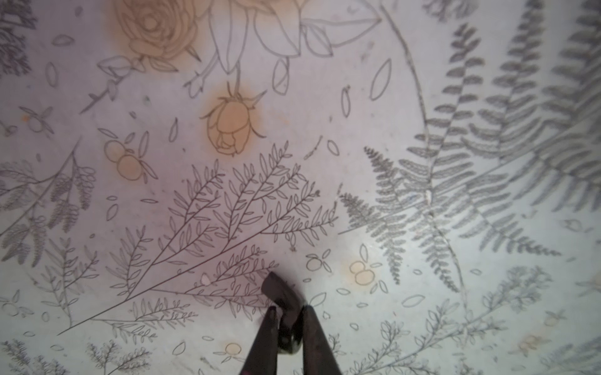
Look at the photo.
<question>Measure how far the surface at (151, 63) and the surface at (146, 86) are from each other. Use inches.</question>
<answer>0.3 in.</answer>
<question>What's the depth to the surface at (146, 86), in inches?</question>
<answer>3.0 in.</answer>
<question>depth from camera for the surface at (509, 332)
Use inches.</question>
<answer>4.1 in.</answer>
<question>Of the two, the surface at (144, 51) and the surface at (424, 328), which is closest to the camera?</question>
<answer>The surface at (144, 51).</answer>
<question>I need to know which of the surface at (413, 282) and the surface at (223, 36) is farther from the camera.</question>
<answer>The surface at (413, 282).</answer>
